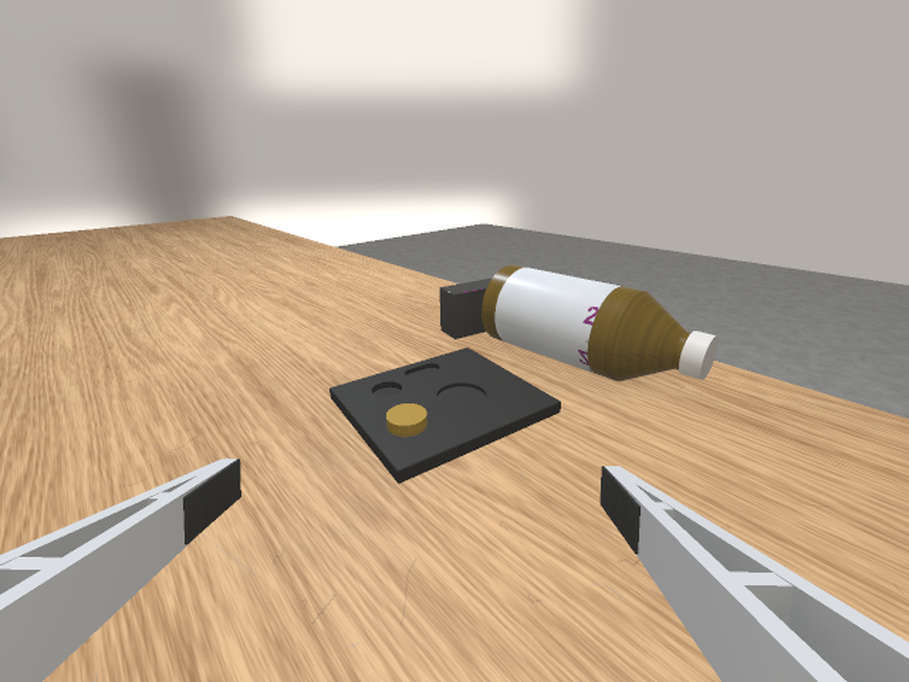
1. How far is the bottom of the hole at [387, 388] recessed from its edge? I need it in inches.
about 0.2 in
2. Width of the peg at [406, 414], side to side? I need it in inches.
about 1.0 in
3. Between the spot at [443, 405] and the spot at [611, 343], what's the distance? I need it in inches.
about 4.7 in
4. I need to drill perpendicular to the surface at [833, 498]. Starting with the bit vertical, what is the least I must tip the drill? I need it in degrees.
about 0°
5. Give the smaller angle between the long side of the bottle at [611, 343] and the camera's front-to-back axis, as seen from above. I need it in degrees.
about 44°
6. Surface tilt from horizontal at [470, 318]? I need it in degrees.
about 90°
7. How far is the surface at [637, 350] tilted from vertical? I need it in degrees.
about 4°
